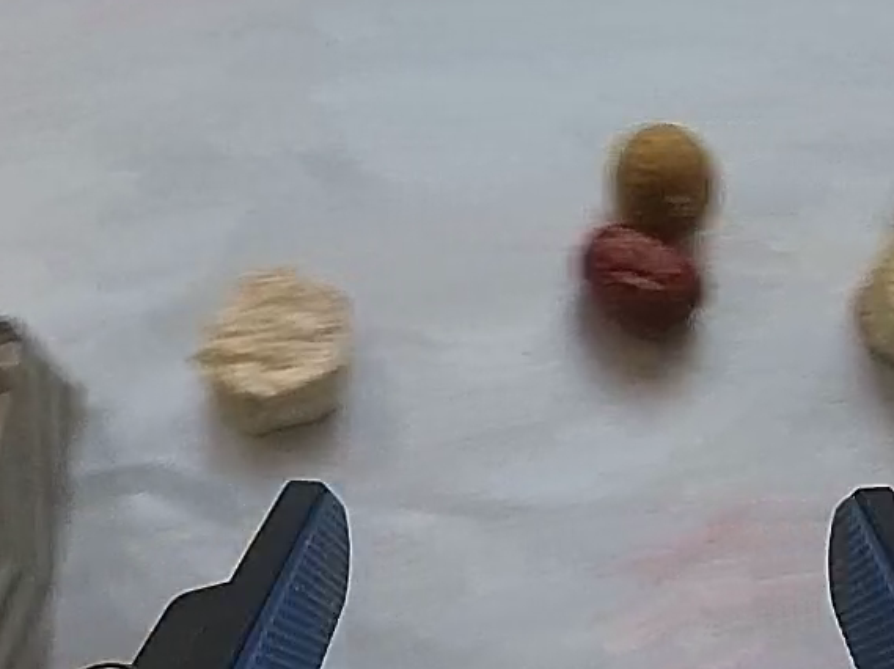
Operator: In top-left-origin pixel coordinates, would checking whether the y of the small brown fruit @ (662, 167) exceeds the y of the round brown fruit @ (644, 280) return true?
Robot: no
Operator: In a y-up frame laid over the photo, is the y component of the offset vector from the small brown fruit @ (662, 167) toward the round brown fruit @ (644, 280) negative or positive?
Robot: negative
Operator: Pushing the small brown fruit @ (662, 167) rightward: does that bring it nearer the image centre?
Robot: no
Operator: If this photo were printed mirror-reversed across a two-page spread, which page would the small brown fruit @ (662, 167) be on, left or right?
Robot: left
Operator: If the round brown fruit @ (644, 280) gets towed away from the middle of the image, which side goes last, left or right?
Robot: left
